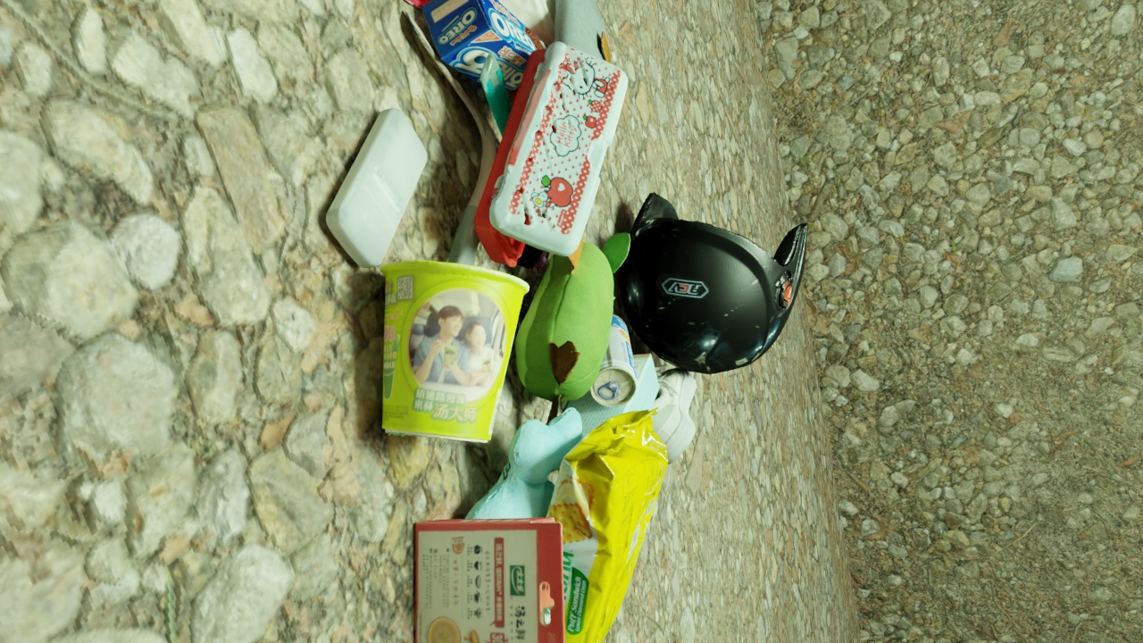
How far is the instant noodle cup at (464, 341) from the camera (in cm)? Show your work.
Opposite edges: (457, 263), (457, 440)
True size ≈ 13.2 cm
Size in pixels = 440 − 263 = 177 px
Focal length ≈ 820 px
Depth = focal length × true size / size in pixels = 820 × 13.2 / 177 = 61.2 cm
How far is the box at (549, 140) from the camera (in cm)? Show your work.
Opposite edges: (581, 50), (513, 266)
True size ≈ 19.9 cm
Size in pixels = √((581 − 513)² + (266 − 50)²) = 226 px
Depth = focal length × true size / size in pixels = 820 × 19.9 / 226 = 72.2 cm
